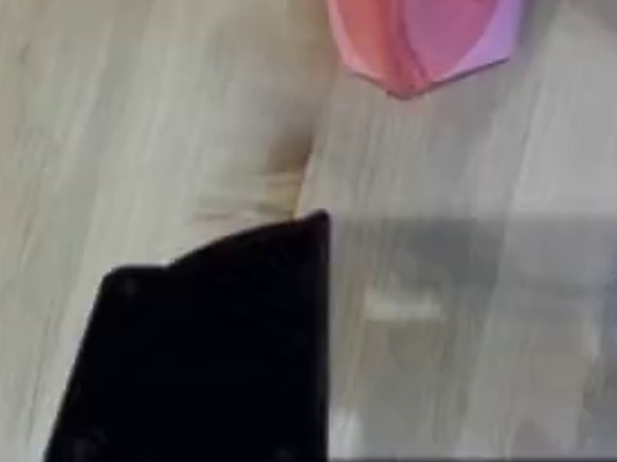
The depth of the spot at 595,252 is 35 cm.
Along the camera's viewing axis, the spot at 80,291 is 38 cm out.
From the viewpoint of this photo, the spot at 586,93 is 35 cm away.
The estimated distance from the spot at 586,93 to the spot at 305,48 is 13 cm.
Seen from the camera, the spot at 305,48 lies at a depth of 37 cm.
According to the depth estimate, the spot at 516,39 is 35 cm from the camera.
